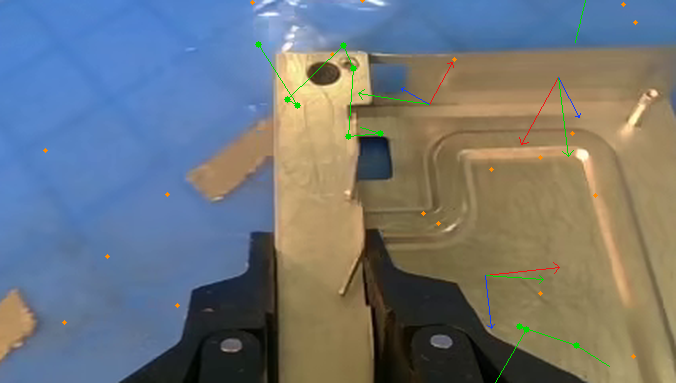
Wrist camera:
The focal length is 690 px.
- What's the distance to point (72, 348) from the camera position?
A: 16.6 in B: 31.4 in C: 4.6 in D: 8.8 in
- D
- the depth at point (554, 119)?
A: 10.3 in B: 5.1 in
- A
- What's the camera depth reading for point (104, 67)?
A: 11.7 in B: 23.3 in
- A
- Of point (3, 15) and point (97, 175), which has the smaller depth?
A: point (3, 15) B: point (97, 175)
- B
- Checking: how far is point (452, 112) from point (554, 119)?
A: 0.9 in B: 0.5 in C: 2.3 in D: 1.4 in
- D
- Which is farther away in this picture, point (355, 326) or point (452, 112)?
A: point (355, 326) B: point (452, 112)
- B
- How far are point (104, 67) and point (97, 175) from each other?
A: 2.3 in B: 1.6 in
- A
